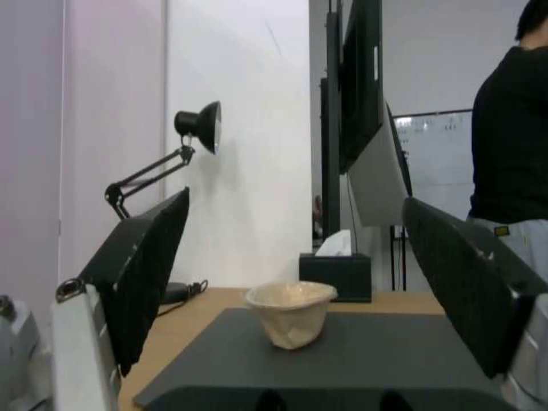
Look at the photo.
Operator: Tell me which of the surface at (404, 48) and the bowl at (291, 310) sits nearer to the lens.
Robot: bowl at (291, 310)
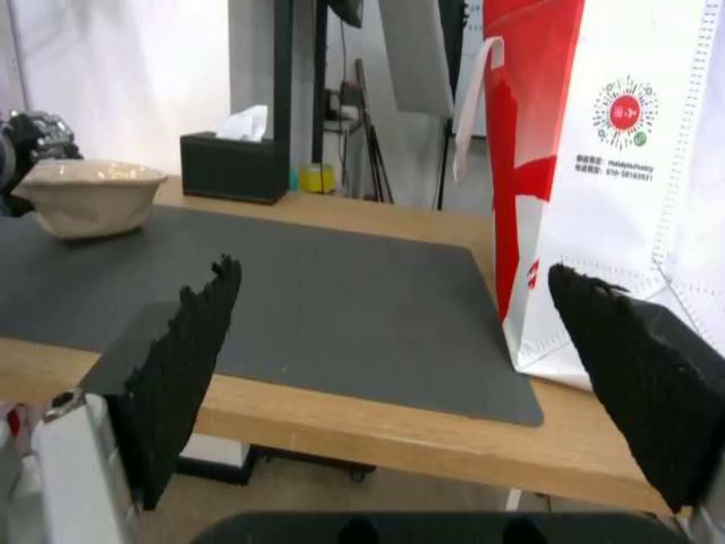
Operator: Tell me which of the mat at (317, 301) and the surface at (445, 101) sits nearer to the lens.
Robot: mat at (317, 301)
